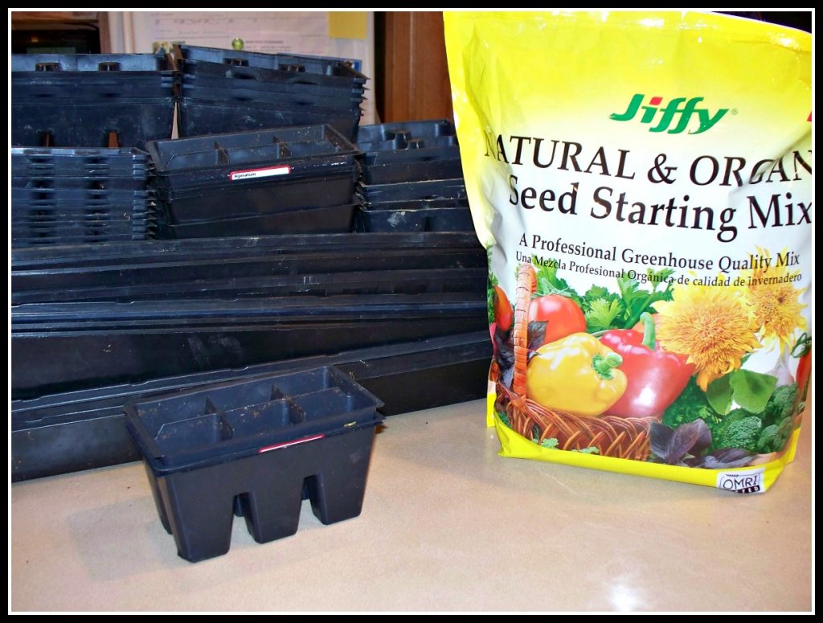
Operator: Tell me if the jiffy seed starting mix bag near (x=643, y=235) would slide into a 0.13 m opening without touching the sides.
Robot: No.
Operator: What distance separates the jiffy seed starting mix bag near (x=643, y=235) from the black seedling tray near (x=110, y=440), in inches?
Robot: 16.9 in.
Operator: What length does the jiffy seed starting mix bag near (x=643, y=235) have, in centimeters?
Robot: 34.5 cm.
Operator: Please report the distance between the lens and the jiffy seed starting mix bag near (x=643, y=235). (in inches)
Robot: 34.4 in.
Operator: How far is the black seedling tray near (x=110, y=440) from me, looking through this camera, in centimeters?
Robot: 92.3 cm.
